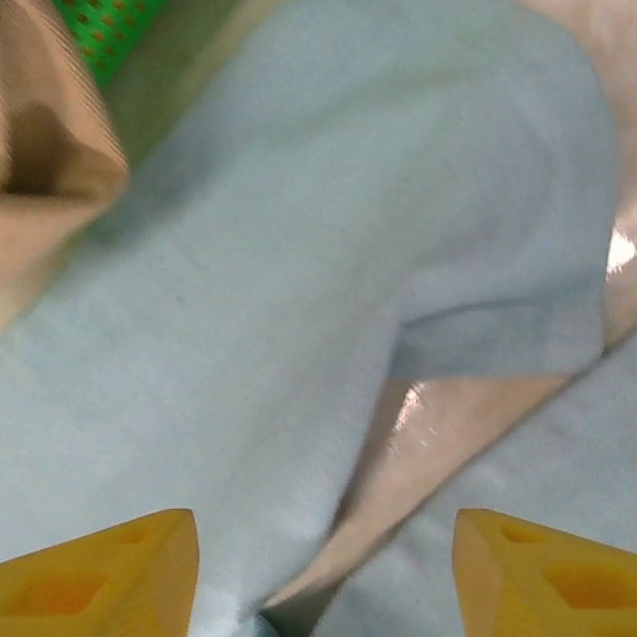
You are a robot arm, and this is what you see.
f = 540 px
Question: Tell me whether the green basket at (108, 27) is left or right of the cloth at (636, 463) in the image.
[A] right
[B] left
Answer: B

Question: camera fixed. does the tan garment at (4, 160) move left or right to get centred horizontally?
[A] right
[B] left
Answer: A

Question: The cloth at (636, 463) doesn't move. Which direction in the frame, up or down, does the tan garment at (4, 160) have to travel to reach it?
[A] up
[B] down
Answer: B

